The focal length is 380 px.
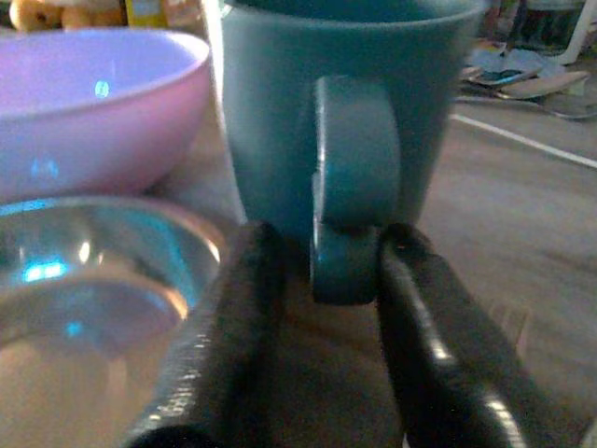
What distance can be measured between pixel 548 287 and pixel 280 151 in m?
0.104

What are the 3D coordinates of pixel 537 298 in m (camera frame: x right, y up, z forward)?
(0.080, -0.026, 0.125)

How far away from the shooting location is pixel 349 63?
8.5cm

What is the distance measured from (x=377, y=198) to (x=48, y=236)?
4.85 inches

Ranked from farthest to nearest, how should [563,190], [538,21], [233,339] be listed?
[538,21], [563,190], [233,339]

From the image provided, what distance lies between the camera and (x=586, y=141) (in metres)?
0.224

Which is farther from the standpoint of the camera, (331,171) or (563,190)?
(563,190)

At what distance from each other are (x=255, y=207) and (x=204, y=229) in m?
0.023

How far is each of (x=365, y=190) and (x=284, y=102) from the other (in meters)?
0.034

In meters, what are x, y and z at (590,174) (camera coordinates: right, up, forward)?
(0.150, 0.023, 0.192)

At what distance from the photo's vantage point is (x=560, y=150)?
0.708 ft

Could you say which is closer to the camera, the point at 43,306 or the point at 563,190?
the point at 43,306

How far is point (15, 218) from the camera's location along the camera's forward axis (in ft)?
0.436

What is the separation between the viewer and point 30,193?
13.6cm

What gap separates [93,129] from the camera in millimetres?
135

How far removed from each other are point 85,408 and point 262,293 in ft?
0.240

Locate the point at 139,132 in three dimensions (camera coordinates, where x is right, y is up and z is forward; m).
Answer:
(-0.063, 0.034, 0.148)

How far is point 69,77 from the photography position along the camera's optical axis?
0.718 ft

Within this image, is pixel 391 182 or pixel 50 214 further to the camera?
pixel 50 214

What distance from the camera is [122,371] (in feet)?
0.366

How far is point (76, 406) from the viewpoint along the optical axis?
0.104m

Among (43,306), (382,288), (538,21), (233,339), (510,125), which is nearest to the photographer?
(233,339)

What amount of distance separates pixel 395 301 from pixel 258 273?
2.7 cm
